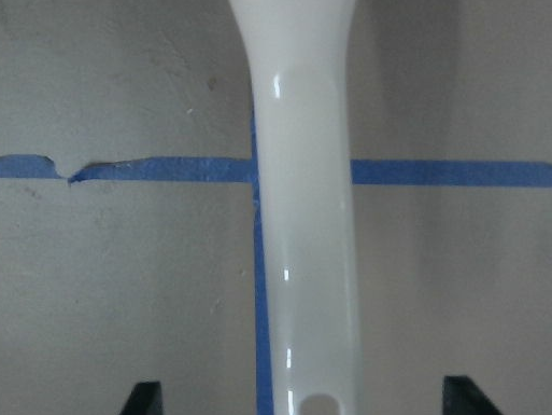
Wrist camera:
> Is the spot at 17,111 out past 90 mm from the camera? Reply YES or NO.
YES
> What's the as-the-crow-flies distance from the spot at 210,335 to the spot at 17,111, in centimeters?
It comes to 12.2 cm.
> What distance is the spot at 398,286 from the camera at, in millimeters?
That's 206 mm.
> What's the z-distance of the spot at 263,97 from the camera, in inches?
I'd say 5.0 in.
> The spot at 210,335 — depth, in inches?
It's roughly 8.8 in from the lens.
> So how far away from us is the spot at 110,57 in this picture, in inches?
About 7.0 in.
